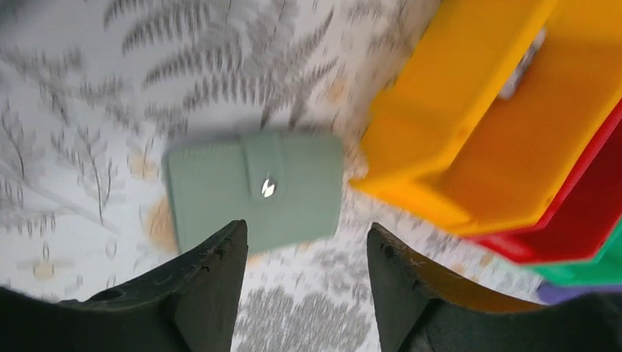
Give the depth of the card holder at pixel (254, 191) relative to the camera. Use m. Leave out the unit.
0.214
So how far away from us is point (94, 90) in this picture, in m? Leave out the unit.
0.171
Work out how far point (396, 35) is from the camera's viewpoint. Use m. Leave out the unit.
0.233
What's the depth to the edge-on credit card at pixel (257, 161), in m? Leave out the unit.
Not in frame.
